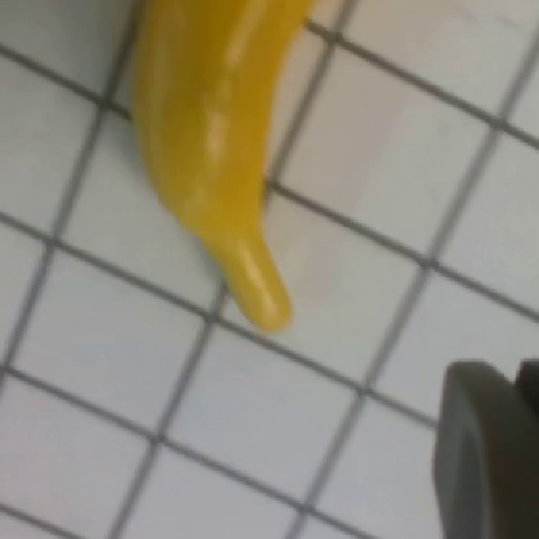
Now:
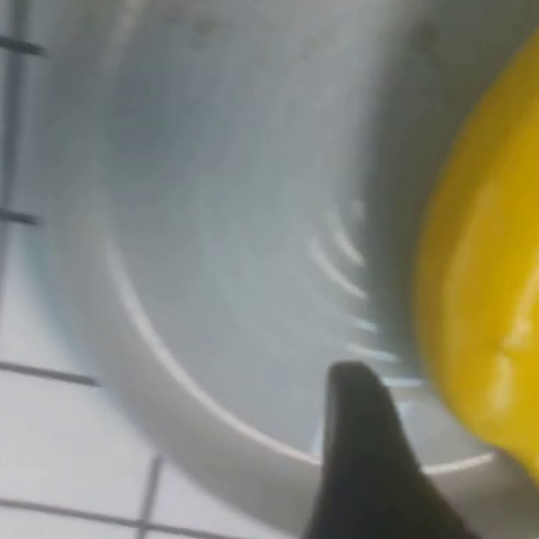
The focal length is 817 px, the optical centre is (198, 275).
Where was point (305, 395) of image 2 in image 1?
out of view
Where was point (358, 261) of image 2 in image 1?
out of view
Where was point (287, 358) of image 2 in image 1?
out of view
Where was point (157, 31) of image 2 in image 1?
out of view
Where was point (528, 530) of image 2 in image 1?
out of view
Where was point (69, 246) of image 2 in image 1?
out of view
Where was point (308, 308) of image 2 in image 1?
out of view
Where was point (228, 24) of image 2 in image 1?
out of view
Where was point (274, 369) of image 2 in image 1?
out of view
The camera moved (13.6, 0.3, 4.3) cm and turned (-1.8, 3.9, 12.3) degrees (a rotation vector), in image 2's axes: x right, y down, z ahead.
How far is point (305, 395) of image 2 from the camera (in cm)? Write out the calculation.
Match in image 1: out of view, so can't triangulate
Depth ≈ 21.6 cm
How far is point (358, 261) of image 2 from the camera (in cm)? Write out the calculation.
Match in image 1: out of view, so can't triangulate
Depth ≈ 20.6 cm
